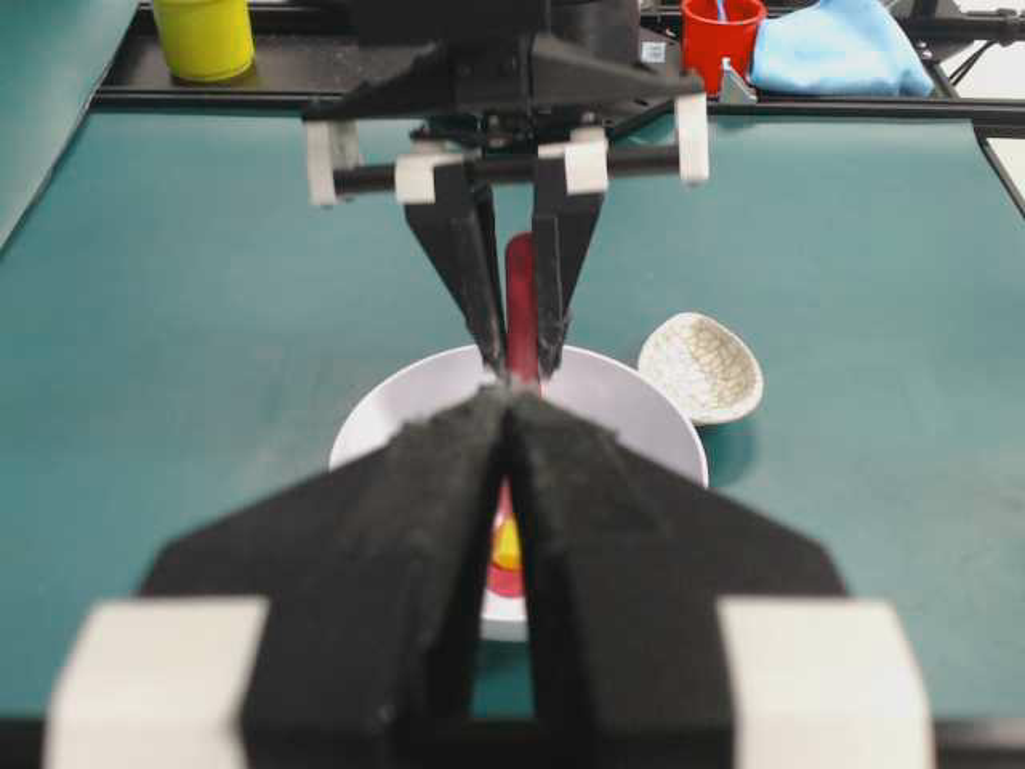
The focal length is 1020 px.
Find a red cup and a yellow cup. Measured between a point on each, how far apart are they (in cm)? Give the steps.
Red cup: pixel (721, 39), depth: about 72.8 cm
Yellow cup: pixel (202, 32), depth: about 73.1 cm
Gap in the image plane: about 37.2 cm
Depth gap = 73.1 - 72.8 = 0.3 cm
Distance = sqrt(gap in the image plane^2 + depth gap^2) = sqrt(37.2^2 + 0.3^2) = 37.2 cm
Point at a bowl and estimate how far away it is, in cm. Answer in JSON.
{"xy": [641, 420], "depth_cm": 43.3}
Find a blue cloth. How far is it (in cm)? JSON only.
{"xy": [841, 45], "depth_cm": 74.8}
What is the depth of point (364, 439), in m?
0.42
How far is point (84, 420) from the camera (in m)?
0.48
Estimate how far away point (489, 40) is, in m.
0.29
